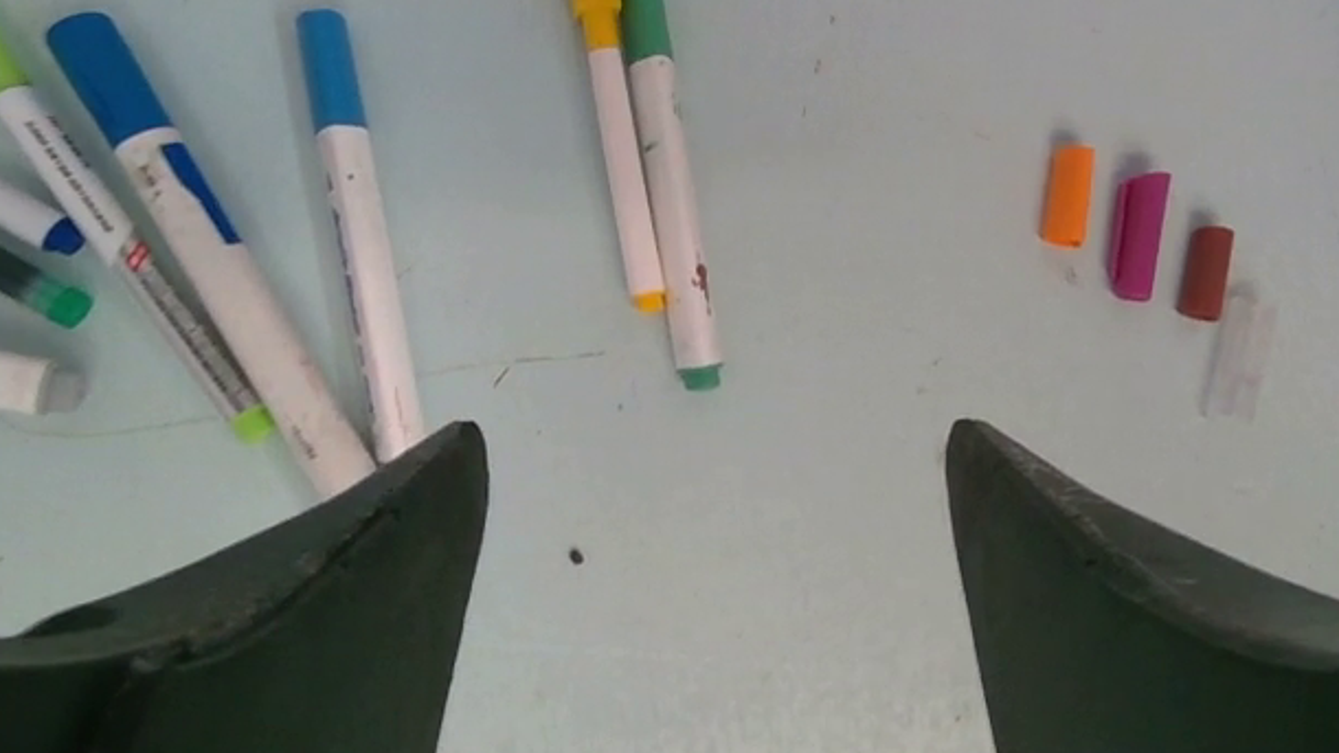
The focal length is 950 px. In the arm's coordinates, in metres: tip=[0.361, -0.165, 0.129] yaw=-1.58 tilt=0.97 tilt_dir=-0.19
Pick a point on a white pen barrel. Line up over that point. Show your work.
White pen barrel: at (606, 60)
Going straight down, the gripper lands at: (615, 416)
Error right in the picture ~ -0.005 m
Error up in the picture ~ 0.097 m
Picture right, in the arm's axes = (cos(yaw), sin(yaw)) = (cos(-1.58), sin(-1.58)) = (-0.009, -1.000)
Picture up, in the arm's axes = (-sin(yaw), cos(yaw)) = (1.000, -0.009)
Move = error right * picture right + error up * picture up = -0.005 * (-0.009, -1.000) + 0.097 * (1.000, -0.009) = (0.097, 0.004) m
New position = tip + move = (0.361, -0.165) + (0.097, 0.004) = (0.458, -0.161) m
Length of the move = sqrt(0.097**2 + 0.004**2) = 0.097 m
Lined up before moving (within 0.02 m)? 0.097 >= 0.02, so no
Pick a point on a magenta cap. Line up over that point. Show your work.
Magenta cap: at (1142, 192)
Going straight down, the gripper lands at: (615, 416)
Error right in the picture ~ 0.165 m
Error up in the picture ~ 0.070 m
Picture right, in the arm's axes = (cos(yaw), sin(yaw)) = (cos(-1.58), sin(-1.58)) = (-0.009, -1.000)
Picture up, in the arm's axes = (-sin(yaw), cos(yaw)) = (1.000, -0.009)
Move = error right * picture right + error up * picture up = 0.165 * (-0.009, -1.000) + 0.070 * (1.000, -0.009) = (0.069, -0.166) m
New position = tip + move = (0.361, -0.165) + (0.069, -0.166) = (0.430, -0.331) m
Length of the move = sqrt(0.069**2 + (-0.166)**2) = 0.180 m
Lined up before moving (within 0.02 m)? 0.180 >= 0.02, so no
